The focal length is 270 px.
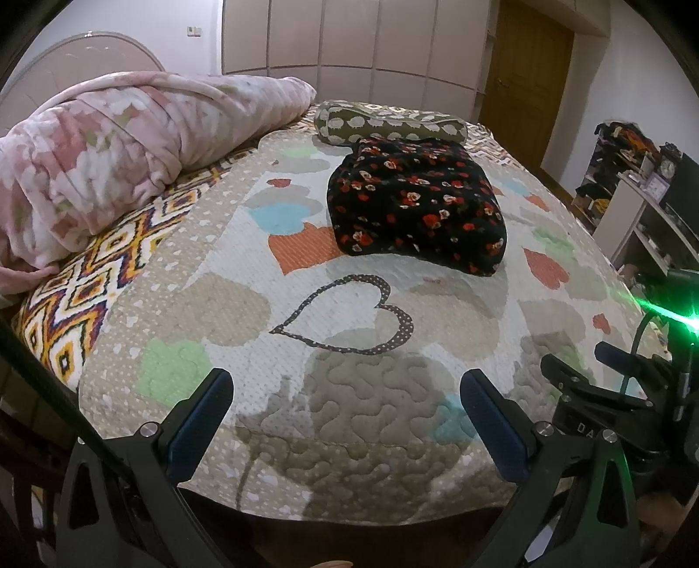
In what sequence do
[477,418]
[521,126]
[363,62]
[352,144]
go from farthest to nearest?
[521,126], [363,62], [352,144], [477,418]

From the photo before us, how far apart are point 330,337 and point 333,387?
0.051m

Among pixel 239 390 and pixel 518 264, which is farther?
pixel 518 264

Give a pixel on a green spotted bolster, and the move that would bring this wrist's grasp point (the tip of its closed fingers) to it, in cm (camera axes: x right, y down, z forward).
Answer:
(389, 125), offset (11.0, -47.3, 47.0)

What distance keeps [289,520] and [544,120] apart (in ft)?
12.149

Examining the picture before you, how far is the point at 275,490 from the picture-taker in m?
0.163

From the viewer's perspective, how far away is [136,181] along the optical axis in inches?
14.73

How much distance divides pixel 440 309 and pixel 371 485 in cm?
18.8

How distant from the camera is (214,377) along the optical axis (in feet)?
0.329

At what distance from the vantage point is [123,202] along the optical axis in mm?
367

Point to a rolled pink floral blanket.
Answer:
(114,153)

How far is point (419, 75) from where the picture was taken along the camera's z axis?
1.579 m

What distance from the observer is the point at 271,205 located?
0.403m

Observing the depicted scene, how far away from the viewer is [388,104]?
1.809 meters

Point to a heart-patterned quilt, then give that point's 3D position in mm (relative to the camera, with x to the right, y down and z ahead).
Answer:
[358,393], at (9, 81, 206)

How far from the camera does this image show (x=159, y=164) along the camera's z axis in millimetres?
395

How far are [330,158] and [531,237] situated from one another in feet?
1.516

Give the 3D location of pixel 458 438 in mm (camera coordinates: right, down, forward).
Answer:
(92, 121, 185)

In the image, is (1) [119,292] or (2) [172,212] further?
(2) [172,212]

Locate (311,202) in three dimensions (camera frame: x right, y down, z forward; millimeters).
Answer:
(-59, -146, 417)
